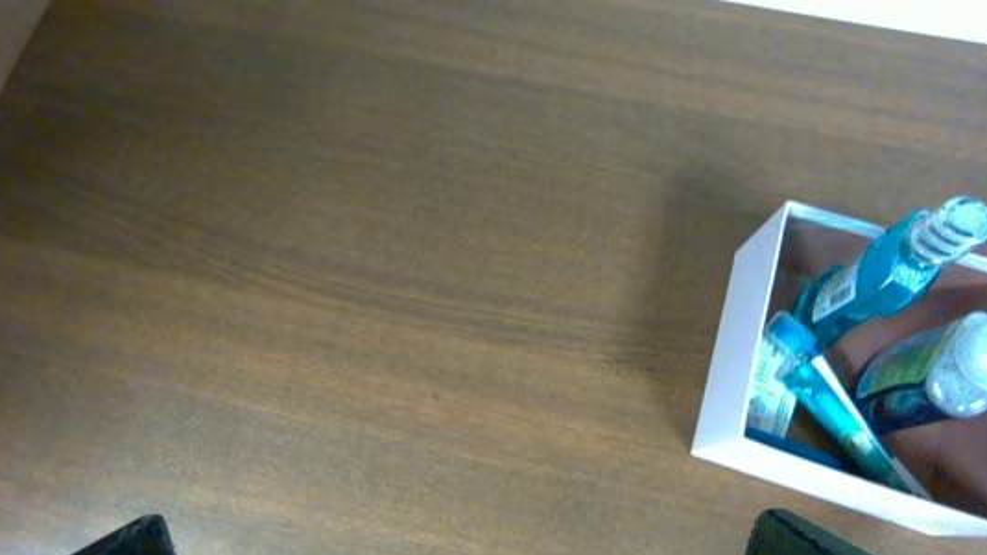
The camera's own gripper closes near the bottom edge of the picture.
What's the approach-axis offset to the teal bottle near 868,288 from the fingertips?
About 30.9 cm, forward only.

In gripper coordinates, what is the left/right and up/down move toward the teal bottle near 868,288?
Move the gripper 27.0 cm right and 7.9 cm down.

